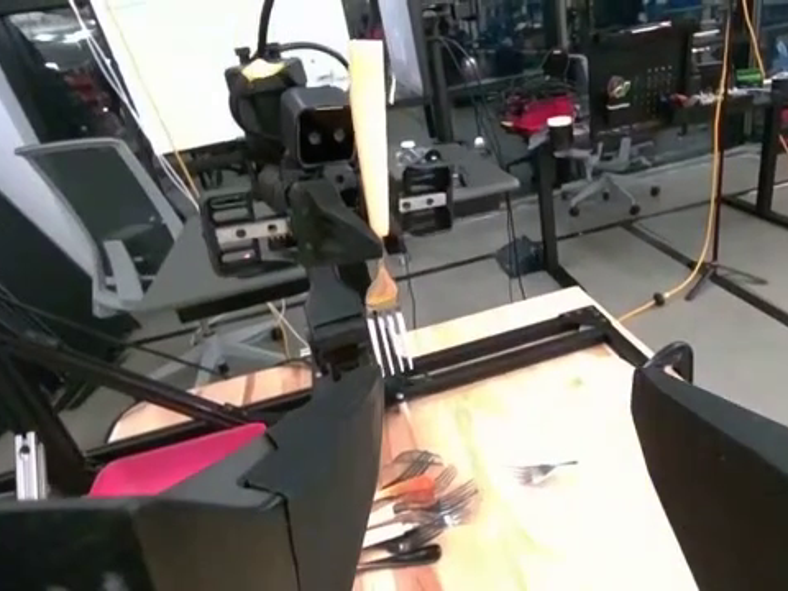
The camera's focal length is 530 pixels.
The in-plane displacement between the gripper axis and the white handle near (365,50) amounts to 0.072 metres to the left and 0.081 metres up.
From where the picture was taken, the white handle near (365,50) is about 0.306 metres away.
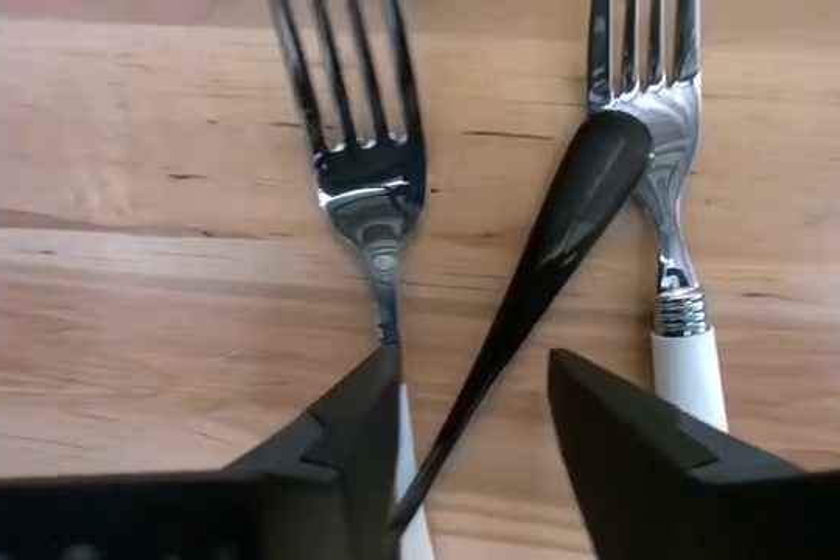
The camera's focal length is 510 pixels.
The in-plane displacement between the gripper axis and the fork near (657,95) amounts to 0.035 metres to the right and 0.055 metres up.
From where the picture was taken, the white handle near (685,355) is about 0.105 metres away.
